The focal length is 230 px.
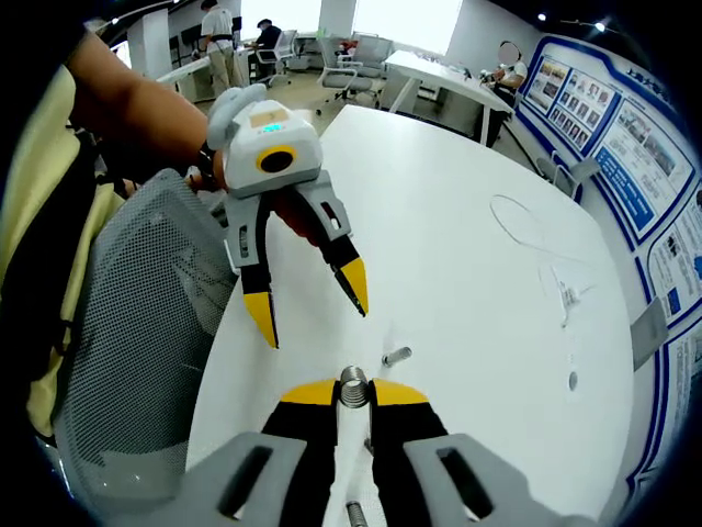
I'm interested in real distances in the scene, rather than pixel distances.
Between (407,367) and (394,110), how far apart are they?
6.669 feet

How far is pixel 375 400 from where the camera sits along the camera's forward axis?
0.088m

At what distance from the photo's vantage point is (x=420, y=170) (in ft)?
1.443

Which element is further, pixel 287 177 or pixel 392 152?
pixel 392 152

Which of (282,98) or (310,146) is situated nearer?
(310,146)

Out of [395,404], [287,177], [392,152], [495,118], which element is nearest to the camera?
[395,404]

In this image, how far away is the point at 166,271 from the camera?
0.193 meters

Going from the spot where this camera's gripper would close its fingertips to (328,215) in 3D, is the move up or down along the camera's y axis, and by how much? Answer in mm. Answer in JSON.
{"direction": "up", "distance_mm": 110}

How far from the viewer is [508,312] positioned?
305 mm

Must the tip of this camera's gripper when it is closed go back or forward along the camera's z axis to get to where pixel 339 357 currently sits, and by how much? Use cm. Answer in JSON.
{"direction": "forward", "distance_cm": 12.2}

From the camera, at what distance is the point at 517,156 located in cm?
229.8

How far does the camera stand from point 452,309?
29.5 cm

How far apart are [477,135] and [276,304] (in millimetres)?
2725

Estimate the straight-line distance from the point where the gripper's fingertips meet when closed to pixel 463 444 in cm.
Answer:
8.3

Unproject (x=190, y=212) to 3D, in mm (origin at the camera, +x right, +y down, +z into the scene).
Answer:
(-184, -66, 205)

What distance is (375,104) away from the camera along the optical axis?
91.07 inches

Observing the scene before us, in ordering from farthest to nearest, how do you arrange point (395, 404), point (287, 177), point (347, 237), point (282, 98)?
point (282, 98) → point (347, 237) → point (287, 177) → point (395, 404)

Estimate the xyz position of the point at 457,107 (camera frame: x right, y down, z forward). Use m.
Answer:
(1.138, -1.819, 1.900)

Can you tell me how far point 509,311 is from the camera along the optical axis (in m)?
0.306

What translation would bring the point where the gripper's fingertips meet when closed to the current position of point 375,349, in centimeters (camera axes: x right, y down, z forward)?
(2.0, 2.9, 13.2)

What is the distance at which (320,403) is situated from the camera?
79mm

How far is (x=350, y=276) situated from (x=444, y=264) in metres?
0.198

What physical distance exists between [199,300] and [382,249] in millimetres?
257

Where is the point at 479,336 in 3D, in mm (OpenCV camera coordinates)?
(174, 90, 280)

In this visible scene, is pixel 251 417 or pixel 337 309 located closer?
pixel 251 417

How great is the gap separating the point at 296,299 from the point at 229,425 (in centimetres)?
17.7

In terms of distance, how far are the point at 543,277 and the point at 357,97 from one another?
3042 mm
